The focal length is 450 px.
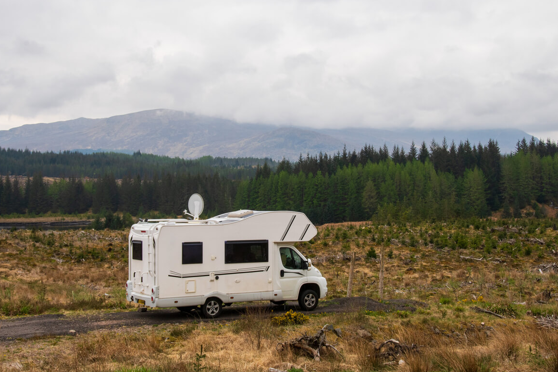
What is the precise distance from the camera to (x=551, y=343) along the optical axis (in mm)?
8278

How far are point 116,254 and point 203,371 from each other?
91.2 ft

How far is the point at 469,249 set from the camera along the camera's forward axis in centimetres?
3236

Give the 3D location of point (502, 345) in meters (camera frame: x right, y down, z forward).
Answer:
(4.58, 3.28, 9.16)

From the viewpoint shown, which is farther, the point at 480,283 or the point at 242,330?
the point at 480,283

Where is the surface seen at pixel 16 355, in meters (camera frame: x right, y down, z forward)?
(-5.30, 3.43, 8.99)

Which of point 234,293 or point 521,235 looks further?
point 521,235

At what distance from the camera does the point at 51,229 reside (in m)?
74.4

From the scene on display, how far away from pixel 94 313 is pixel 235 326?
218 inches

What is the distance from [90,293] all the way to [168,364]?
11.9 m

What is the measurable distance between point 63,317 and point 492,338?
472 inches

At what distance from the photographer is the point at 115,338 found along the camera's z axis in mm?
10332

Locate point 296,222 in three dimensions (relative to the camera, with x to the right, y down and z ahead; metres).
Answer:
(0.57, 1.22, 14.70)

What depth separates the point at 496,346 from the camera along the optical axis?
30.4 feet

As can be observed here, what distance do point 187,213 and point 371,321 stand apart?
698 cm

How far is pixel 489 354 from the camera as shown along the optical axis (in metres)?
8.62

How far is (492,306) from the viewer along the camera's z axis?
14681 millimetres

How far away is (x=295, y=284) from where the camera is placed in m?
14.9

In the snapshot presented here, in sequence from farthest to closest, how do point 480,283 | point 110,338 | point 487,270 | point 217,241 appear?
point 487,270 > point 480,283 > point 217,241 > point 110,338

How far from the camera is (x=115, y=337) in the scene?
10.6 meters

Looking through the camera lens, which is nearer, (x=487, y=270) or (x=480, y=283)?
(x=480, y=283)

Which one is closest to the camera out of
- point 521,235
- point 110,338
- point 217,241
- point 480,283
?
point 110,338

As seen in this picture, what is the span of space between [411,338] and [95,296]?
12.7 metres
